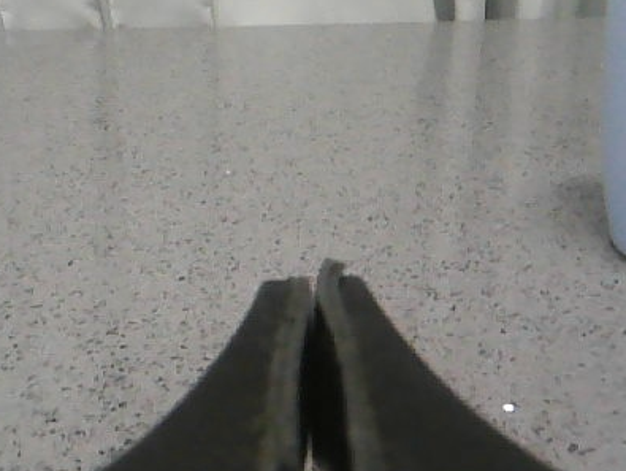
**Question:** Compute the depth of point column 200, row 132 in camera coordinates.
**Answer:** approx. 44.2 cm

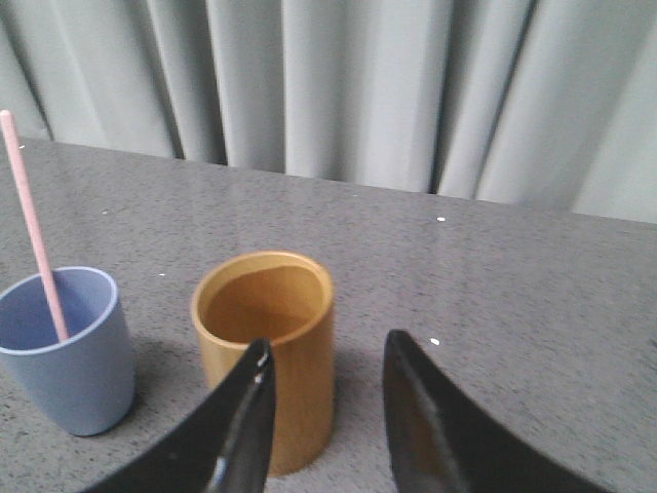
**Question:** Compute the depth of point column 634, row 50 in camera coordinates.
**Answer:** approx. 50.1 cm

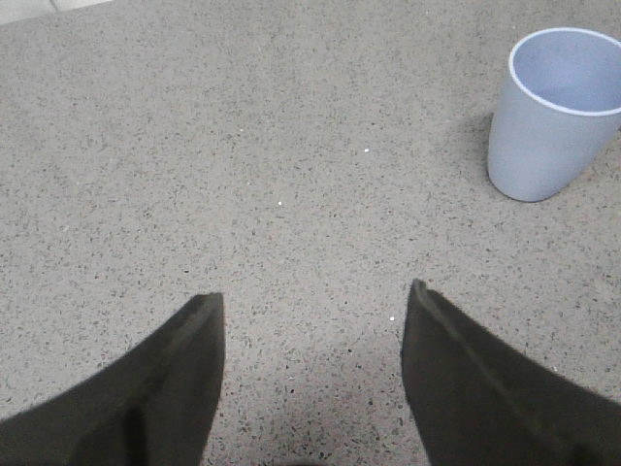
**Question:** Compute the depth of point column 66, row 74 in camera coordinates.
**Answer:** approx. 47.1 cm

